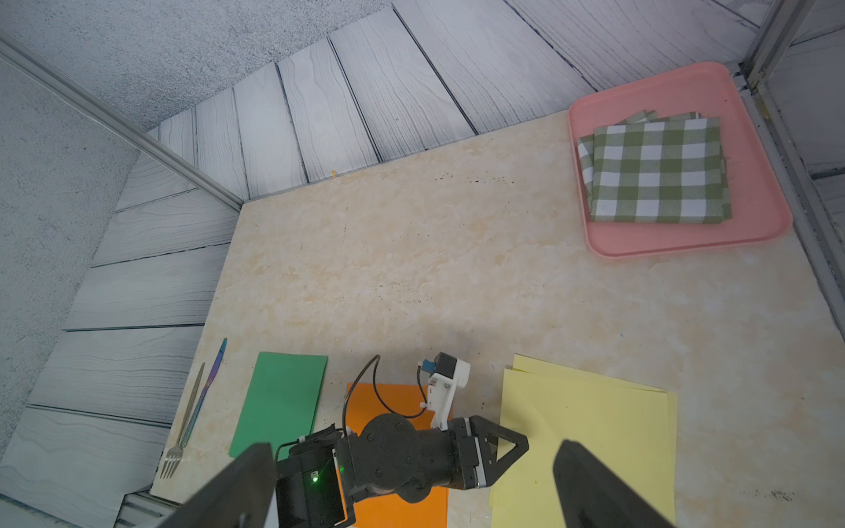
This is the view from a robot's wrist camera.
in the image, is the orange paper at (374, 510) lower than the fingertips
yes
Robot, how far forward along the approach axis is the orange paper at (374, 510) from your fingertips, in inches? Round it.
about 7 inches
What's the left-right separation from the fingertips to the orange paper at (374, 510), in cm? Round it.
6 centimeters left
